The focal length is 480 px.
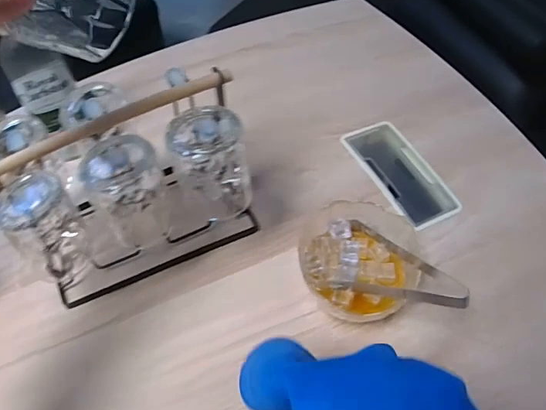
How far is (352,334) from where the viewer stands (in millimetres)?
447

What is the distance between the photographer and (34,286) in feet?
1.554

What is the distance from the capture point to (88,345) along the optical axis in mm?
432

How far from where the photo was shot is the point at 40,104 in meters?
0.518

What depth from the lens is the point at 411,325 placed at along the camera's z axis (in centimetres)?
45.6

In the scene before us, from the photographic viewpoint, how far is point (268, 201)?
568 mm

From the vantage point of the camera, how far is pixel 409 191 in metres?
0.577

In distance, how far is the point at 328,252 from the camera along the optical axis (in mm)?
491
